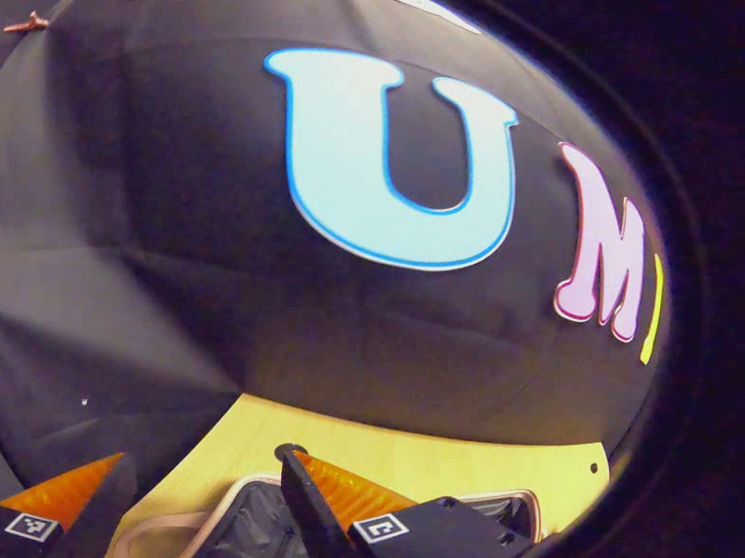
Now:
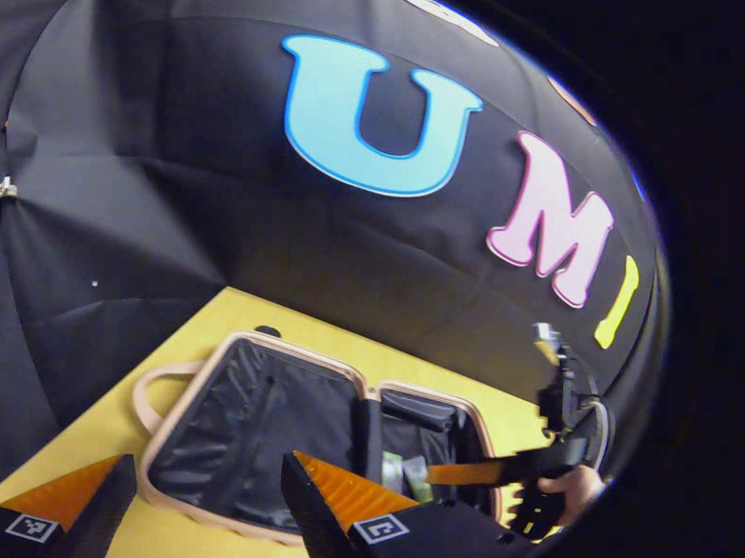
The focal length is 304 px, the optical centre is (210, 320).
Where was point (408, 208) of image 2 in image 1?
[463, 282]
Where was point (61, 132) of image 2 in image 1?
[22, 218]
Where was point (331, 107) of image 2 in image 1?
[346, 147]
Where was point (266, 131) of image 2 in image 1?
[265, 200]
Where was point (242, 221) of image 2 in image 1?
[251, 320]
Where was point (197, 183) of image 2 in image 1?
[189, 275]
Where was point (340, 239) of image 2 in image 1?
[379, 333]
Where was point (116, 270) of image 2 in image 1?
[107, 385]
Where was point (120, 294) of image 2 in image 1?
[116, 410]
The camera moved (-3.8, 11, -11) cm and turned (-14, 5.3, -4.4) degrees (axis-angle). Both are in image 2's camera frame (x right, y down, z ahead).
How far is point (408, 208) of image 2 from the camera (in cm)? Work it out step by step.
In image 1: (463, 282)
Lens distortion: too large to triangulate
Depth ≈ 39.6 cm
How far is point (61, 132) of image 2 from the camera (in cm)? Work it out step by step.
In image 1: (22, 218)
Lens distortion: too large to triangulate
Depth ≈ 41.6 cm
